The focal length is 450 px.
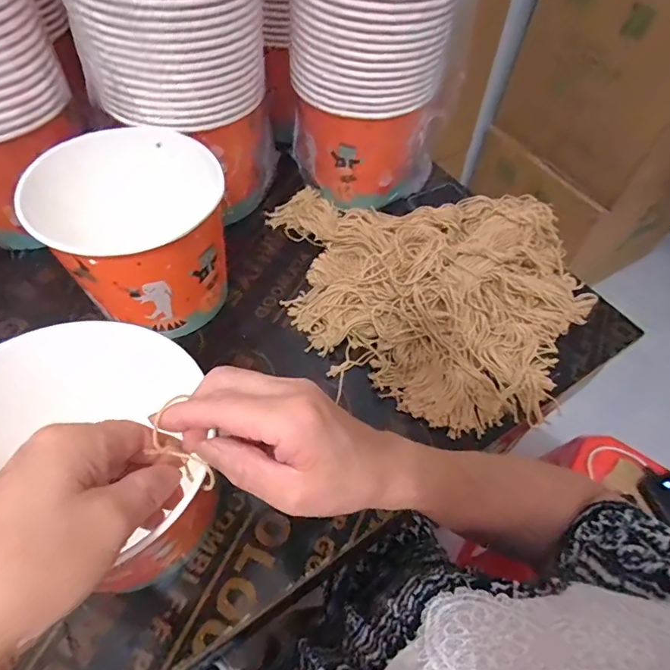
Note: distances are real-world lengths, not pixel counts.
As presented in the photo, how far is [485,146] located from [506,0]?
1.181 ft

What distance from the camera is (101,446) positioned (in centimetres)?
20.7

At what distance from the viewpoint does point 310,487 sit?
0.784 ft

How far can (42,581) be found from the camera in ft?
0.53

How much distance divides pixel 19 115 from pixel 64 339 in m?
0.27

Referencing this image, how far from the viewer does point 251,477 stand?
0.784 ft

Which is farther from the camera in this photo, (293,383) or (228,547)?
(228,547)

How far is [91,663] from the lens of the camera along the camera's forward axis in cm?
30.6

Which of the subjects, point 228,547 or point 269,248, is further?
point 269,248

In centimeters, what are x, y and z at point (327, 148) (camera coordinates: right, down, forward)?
(-0.8, -21.5, 53.7)

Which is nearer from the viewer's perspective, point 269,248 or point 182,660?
point 182,660

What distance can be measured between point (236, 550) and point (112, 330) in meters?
0.19

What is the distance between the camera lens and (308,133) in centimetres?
54.5

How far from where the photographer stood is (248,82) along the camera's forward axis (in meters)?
0.47

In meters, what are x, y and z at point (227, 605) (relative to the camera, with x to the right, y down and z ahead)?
(-0.079, 0.200, 0.325)

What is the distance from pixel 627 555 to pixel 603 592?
0.05 meters

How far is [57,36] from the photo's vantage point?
46.6cm

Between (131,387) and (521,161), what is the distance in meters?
1.38

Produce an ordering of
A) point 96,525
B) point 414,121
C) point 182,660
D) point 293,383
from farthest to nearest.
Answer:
point 414,121 → point 182,660 → point 293,383 → point 96,525

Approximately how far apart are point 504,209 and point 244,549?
1.384 ft

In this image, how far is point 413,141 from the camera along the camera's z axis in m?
0.55

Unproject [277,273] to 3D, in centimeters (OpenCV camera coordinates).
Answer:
(-6.7, -7.1, 53.0)

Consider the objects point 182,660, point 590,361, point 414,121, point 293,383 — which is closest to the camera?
point 293,383
